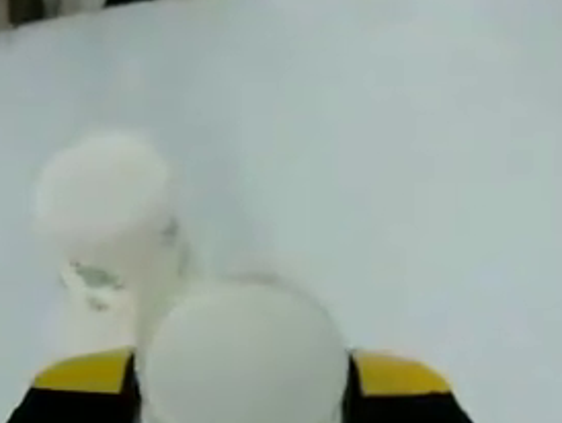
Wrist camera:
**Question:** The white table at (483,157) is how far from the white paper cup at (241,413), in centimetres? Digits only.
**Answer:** 28.9

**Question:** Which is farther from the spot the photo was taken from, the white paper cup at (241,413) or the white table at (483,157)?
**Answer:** white table

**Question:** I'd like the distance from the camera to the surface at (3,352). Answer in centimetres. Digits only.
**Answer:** 18.2

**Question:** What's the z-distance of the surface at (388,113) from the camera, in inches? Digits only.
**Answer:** 13.2

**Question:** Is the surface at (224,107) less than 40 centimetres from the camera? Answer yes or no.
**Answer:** yes

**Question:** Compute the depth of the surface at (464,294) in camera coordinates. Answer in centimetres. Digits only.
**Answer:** 23.3

